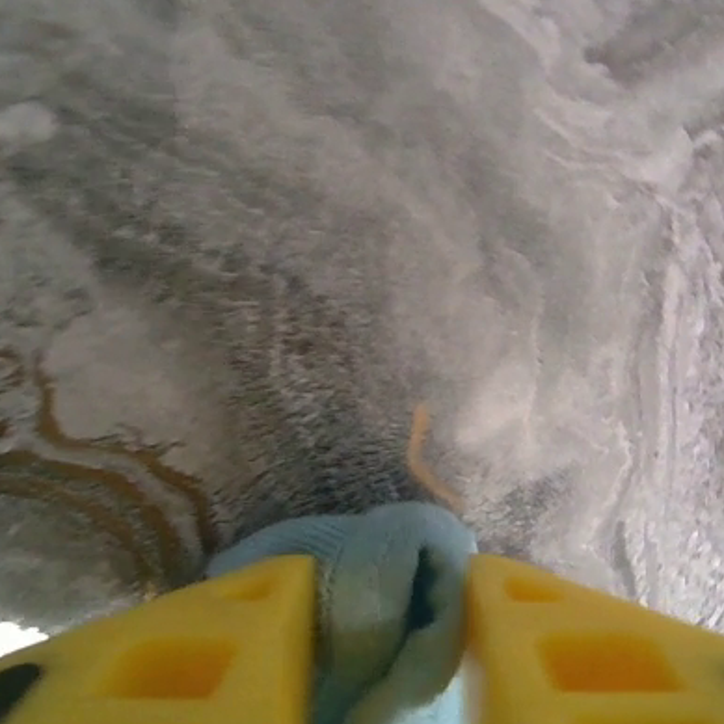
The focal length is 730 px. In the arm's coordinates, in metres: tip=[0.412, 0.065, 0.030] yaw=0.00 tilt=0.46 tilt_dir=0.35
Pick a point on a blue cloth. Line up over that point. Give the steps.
Blue cloth: pixel (389, 697)
Going straight down, the gripper lands at: (386, 596)
Gap right in the picture ≈ -0.002 m
Gap up in the picture ≈ -0.010 m
Picture right, in the arm's axes = (cos(yaw), sin(yaw)) = (cos(0.00), sin(0.00)) = (1.000, 0.000)
Picture up, in the arm's axes = (-sin(yaw), cos(yaw)) = (0.000, 1.000)
Move = gap right × picture right + gap up × picture up = -0.002 × (1.000, 0.000) + (-0.010) × (0.000, 1.000) = (-0.002, -0.010) m
Target = tip + move = (0.412, 0.065) + (-0.002, -0.010) = (0.410, 0.055) m
Distance to move = √((-0.002)² + (-0.010)²) = 0.010 m
Lined up already (within 0.02 m)? 0.010 < 0.02, so yes
